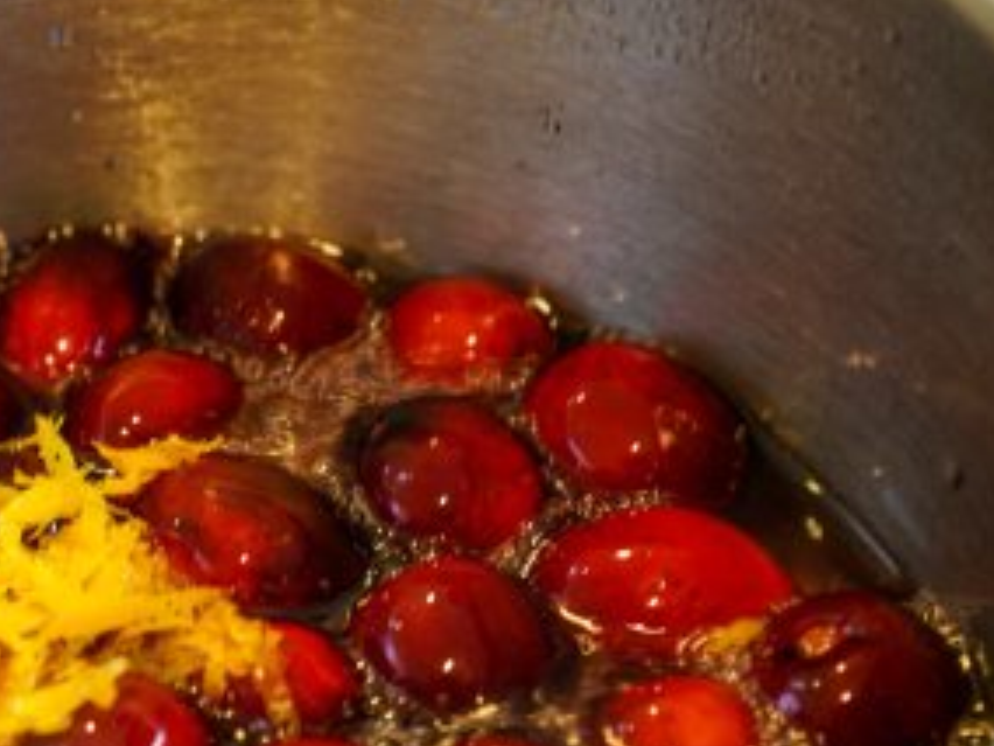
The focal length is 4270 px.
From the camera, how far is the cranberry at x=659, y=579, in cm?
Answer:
approximately 32.6 centimeters
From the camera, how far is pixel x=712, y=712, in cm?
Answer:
approximately 31.5 centimeters
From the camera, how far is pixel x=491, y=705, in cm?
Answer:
approximately 31.9 centimeters
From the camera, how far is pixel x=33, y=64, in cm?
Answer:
approximately 35.7 centimeters
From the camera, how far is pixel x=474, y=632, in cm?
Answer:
approximately 31.9 centimeters
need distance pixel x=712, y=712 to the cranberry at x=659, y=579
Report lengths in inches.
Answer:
approximately 0.6 inches
